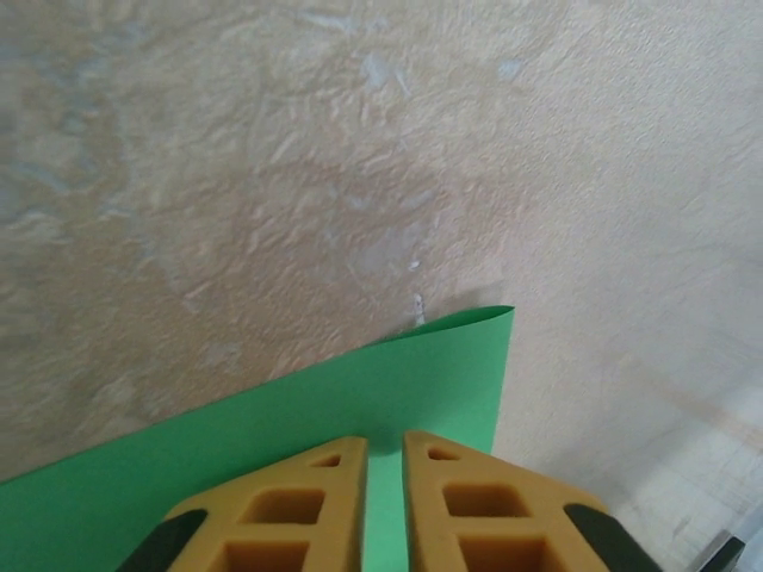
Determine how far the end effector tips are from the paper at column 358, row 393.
1.7 centimetres
